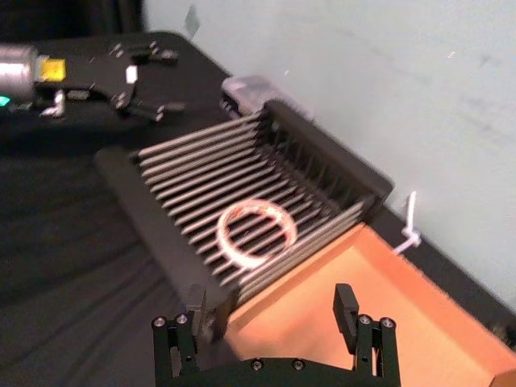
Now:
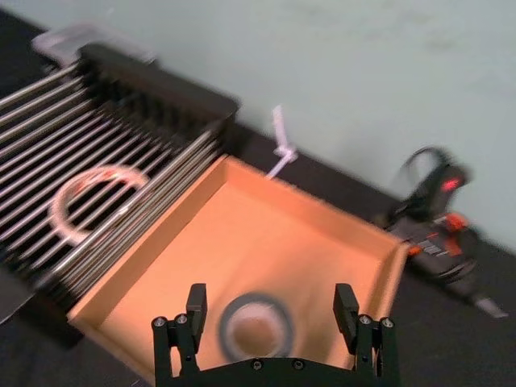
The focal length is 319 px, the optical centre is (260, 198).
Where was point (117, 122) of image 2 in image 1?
[272, 164]
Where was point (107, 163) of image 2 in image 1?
[259, 197]
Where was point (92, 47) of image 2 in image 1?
[275, 103]
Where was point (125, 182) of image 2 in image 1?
[272, 219]
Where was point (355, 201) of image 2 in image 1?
[473, 305]
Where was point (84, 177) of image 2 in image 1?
[243, 205]
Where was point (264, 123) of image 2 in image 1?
[394, 201]
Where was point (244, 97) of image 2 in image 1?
[385, 174]
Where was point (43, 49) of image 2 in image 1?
[230, 91]
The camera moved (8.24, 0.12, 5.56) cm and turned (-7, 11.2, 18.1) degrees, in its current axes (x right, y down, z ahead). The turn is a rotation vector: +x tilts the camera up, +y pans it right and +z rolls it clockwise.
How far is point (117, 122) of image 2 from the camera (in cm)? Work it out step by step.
Same point in image 1: (272, 164)
Lens distortion: small
With the camera's turn undone = (272, 164) rotated by (7, -11.2, -18.1) degrees = (192, 131)
Disparity in x = 192 - 117 = 75 px
Pixels from centre = 192 - 260 = -68 px
Depth = (focal length * move right - pixels from centre * move ahead) / disparity = (319 * 8.24 - (-68) * 5.56) / 75 = (2628.56 - (-378.08)) / 75 = 3006.64 / 75 = 40.1 cm
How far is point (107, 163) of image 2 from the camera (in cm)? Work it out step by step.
Same point in image 1: (259, 197)
Lens distortion: small
With the camera's turn undone = (259, 197) rotated by (7, -11.2, -18.1) degrees = (190, 168)
Disparity in x = 190 - 107 = 83 px
Pixels from centre = 190 - 260 = -70 px
Depth = (focal length * move right - pixels from centre * move ahead) / disparity = (319 * 8.24 - (-70) * 5.56) / 83 = (2628.56 - (-389.2)) / 83 = 3017.76 / 83 = 36.4 cm
